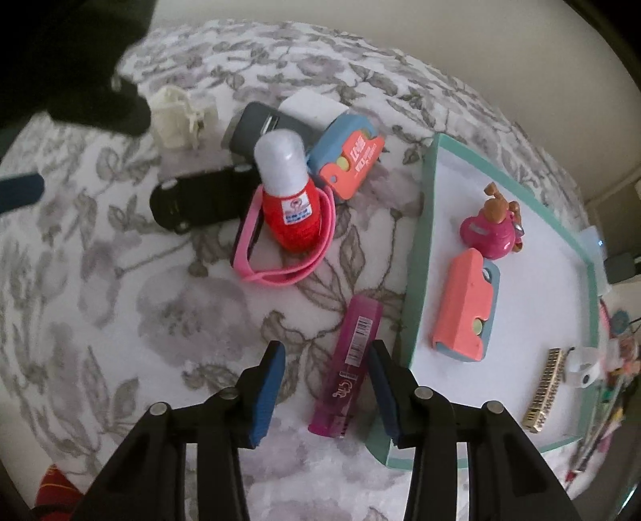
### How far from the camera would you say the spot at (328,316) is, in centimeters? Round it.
Depth: 14 centimeters.

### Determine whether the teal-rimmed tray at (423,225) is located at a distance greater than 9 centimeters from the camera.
yes

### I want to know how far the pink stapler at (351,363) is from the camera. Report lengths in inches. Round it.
I'd say 5 inches.

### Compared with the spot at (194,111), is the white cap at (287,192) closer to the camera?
yes

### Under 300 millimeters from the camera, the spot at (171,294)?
yes

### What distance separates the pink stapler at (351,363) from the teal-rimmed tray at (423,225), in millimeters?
Best guess: 96 millimeters.

